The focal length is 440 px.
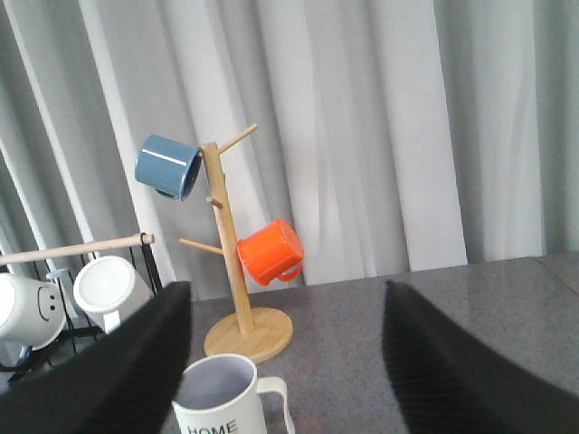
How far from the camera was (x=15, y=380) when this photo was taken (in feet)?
2.080

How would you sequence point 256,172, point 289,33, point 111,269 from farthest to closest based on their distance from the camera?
point 256,172 → point 289,33 → point 111,269

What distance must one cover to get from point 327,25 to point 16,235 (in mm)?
650

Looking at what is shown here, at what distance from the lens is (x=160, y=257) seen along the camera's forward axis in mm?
777

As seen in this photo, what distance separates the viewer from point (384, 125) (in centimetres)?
70.0

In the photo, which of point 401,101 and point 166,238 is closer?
point 401,101

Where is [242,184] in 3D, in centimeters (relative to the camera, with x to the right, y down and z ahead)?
(-7.3, -3.5, 72.9)

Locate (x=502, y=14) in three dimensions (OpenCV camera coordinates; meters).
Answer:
(0.293, -0.260, 0.610)

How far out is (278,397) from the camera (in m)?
0.528

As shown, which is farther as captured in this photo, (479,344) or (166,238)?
(166,238)

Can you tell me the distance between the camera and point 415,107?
66.8 cm

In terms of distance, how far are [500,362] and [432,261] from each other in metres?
0.711

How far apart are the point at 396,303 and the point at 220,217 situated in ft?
1.659

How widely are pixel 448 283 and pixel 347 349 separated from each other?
21.7 centimetres

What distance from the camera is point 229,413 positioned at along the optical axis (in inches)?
15.42

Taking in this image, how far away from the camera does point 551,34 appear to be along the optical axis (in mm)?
639

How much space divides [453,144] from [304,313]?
353 mm

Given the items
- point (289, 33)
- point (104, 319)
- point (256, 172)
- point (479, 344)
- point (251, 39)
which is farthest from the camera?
point (256, 172)

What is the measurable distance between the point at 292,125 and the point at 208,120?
13.3 cm

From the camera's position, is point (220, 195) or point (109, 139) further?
point (109, 139)

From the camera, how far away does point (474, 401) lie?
0.229ft

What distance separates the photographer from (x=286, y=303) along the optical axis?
736mm

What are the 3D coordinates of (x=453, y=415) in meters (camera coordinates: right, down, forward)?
(0.029, 0.036, 0.078)
